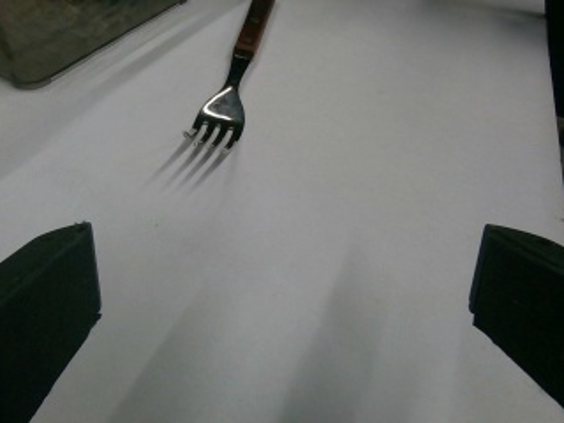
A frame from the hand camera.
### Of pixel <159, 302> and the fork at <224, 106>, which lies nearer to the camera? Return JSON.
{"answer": "pixel <159, 302>"}

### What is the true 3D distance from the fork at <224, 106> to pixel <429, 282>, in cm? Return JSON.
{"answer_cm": 12.7}

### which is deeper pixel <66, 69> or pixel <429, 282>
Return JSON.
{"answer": "pixel <66, 69>"}

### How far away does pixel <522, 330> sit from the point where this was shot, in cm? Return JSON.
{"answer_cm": 7.5}

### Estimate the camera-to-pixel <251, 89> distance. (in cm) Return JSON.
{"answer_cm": 21.3}

